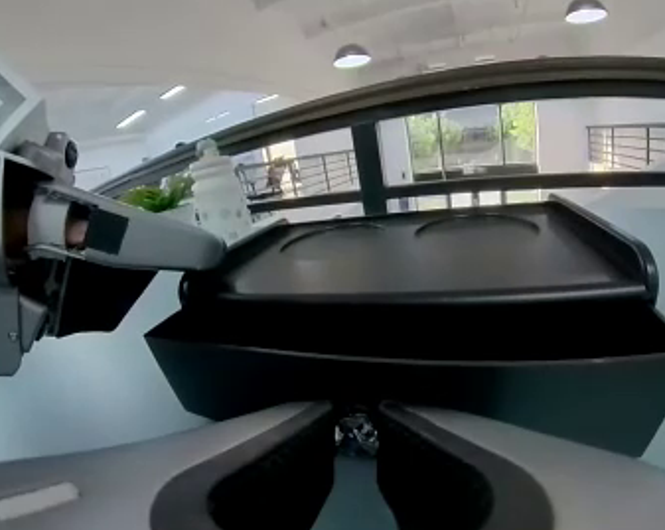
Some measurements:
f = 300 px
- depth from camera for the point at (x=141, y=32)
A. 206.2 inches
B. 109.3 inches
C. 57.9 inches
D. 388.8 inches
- B
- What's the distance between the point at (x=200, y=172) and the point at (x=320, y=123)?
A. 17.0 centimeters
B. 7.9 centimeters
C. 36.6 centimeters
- C
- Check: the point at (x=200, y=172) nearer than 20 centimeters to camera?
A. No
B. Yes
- A
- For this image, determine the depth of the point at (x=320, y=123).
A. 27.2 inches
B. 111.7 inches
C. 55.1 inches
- A
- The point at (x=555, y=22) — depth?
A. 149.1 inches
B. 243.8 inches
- A
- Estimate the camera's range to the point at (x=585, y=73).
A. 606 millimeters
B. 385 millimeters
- B
